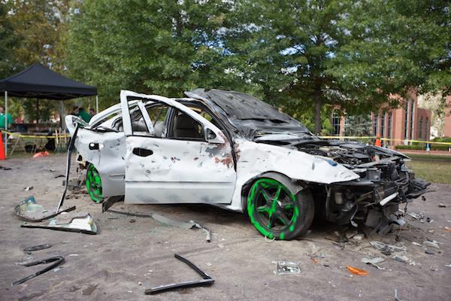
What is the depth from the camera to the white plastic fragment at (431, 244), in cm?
437.9
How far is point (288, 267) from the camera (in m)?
3.449
